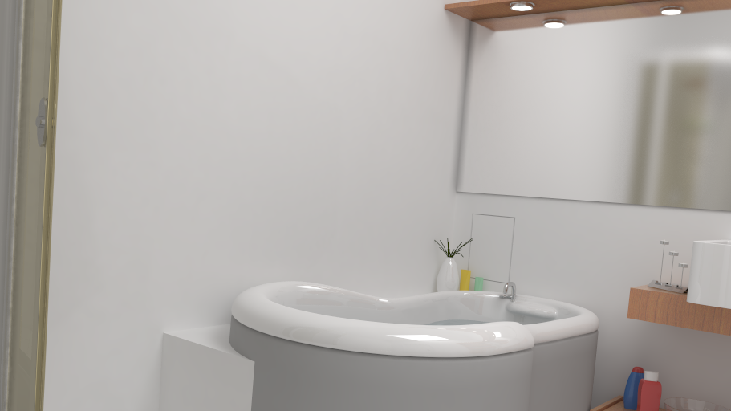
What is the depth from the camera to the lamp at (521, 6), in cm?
330.6
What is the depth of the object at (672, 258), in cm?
286.0
